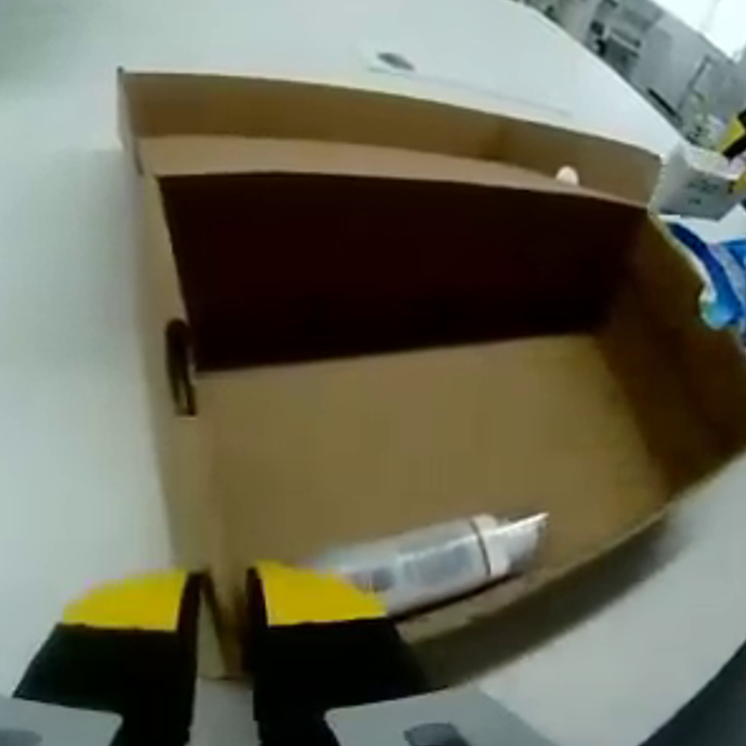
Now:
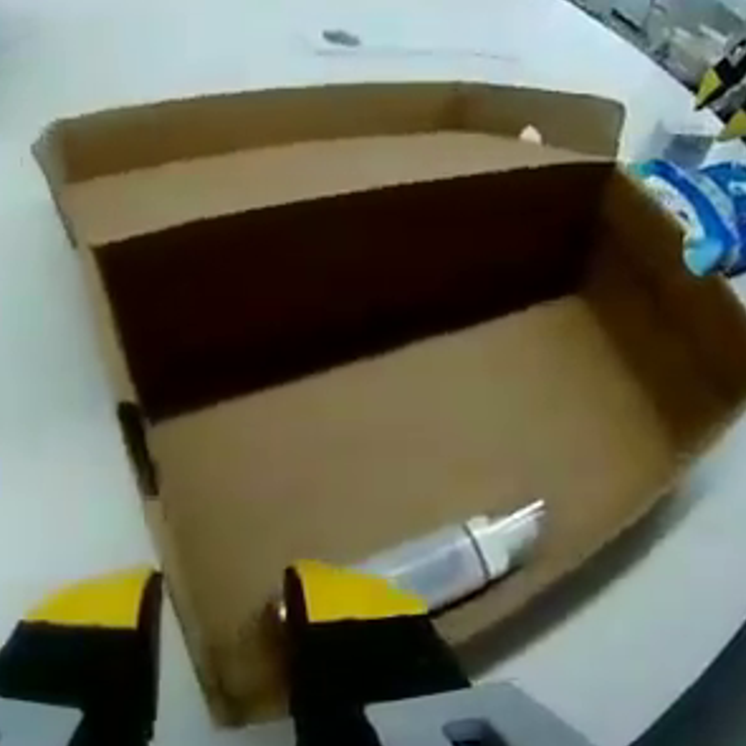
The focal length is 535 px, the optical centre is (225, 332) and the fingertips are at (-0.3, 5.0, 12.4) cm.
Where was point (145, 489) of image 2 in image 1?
[179, 416]
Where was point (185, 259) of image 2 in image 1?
[248, 209]
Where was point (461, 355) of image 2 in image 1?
[480, 367]
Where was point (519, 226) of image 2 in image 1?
[551, 253]
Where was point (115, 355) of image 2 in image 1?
[170, 279]
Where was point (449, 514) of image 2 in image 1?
[460, 509]
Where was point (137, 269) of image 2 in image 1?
[199, 208]
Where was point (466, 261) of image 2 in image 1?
[497, 278]
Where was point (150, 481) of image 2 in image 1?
[188, 406]
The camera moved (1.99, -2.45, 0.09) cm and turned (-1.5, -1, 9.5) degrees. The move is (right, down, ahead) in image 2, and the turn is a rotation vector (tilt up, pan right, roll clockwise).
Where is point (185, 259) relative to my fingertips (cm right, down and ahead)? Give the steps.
Same point in image 1: (248, 209)
Lens distortion: small
With the camera's turn undone = (248, 209) rotated by (1.5, 1, -9.5) degrees = (236, 191)
Disparity in y = 191 - 259 = -68 px
Pixels from centre = 191 - 332 = -141 px
Depth = (focal length * move down - pixels from centre * move ahead) / disparity = (535 * (-2.45) - (-141) * 0.09) / (-68) = (-1310.75 - (-12.69)) / (-68) = -1298.06 / (-68) = 19.1 cm
Right of the camera = (x - centre x) * depth / focal length = (185 - 225) * 19.1 / 535 = -1.4 cm
Down from the camera = (y - centre y) * depth / focal length = (259 - 332) * 19.1 / 535 = -2.6 cm
From the fingertips = (right, down, depth) - fingertips = (-1.4, -2.6, 19.1) - (-0.3, 5.0, 12.4) = (-1.1, -7.6, 6.7) cm
Between the fingers? no
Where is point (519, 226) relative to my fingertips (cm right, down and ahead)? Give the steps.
Same point in image 1: (551, 253)
Lens distortion: too large to triangulate
Depth ≈ 25.0 cm
Right of the camera ≈ 15.7 cm
Down from the camera ≈ -5.6 cm
From the fingertips = (right, down, depth) - fingertips = (15.7, -5.6, 25.0) - (-0.3, 5.0, 12.4) = (16.0, -10.6, 12.6) cm
Between the fingers? no
